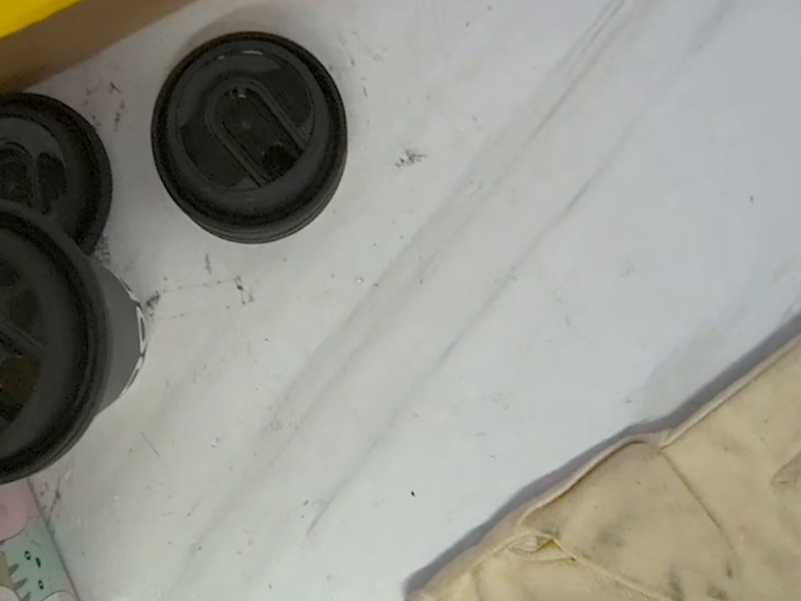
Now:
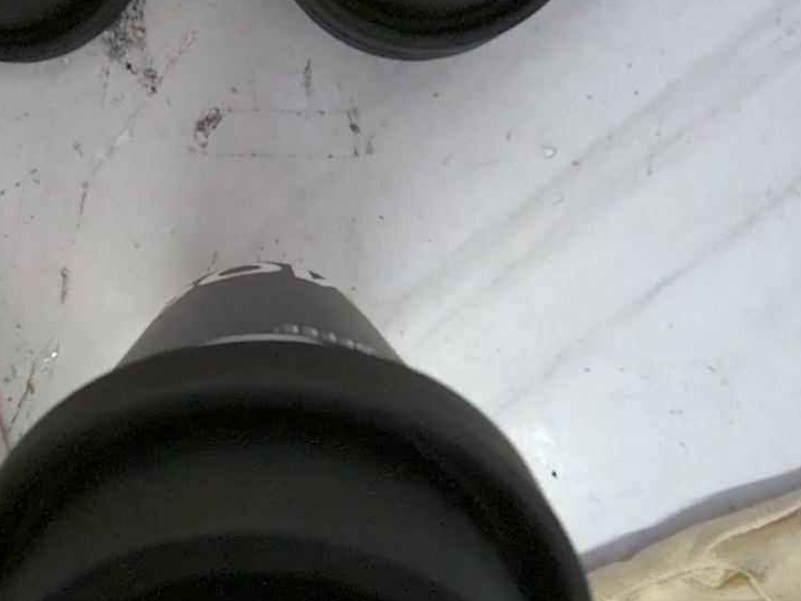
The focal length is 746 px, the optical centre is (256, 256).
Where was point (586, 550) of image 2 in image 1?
[449, 546]
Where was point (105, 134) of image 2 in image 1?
hidden
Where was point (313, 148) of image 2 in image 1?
[217, 305]
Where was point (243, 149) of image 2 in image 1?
[175, 313]
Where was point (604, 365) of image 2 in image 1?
[426, 410]
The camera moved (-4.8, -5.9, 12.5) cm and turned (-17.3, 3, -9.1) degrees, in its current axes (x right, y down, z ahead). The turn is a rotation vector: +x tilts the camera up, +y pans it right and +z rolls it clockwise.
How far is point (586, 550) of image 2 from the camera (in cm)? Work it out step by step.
In image 1: (449, 546)
Lens distortion: small, but non-square pixels can throw off triangulation
Depth ~ 23.4 cm
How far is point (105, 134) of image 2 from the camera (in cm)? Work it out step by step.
In image 1: hidden, so can't triangulate
Depth ~ 22.3 cm
